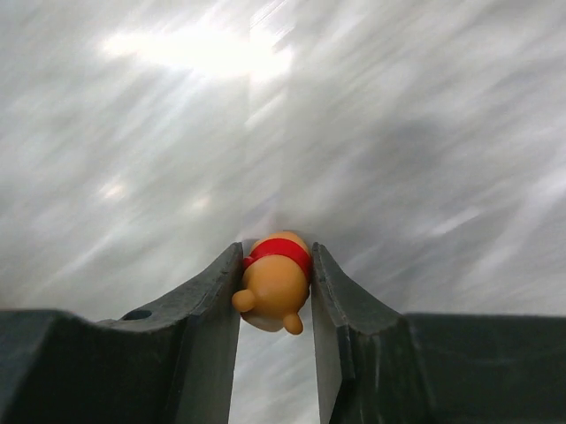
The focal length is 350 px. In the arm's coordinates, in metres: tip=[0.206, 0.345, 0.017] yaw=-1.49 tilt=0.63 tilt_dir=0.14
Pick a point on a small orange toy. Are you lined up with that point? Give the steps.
Small orange toy: at (271, 298)
Spot straight below the gripper: (278, 248)
Offset right in the image ≈ 0.002 m
Offset up in the image ≈ 0.002 m
Image right, in the arm's axes = (cos(yaw), sin(yaw)) = (cos(-1.49), sin(-1.49)) = (0.081, -0.997)
Image up, in the arm's axes = (-sin(yaw), cos(yaw)) = (0.997, 0.081)
Move = offset right × image right + offset up × image up = 0.002 × (0.081, -0.997) + 0.002 × (0.997, 0.081) = (0.002, -0.002) m
Goal = tip + move = (0.206, 0.345) + (0.002, -0.002) = (0.208, 0.343) m
Length of the move = √(0.002² + (-0.002)²) = 0.003 m
Lined up (within 0.02 m)? 0.003 < 0.02, so yes
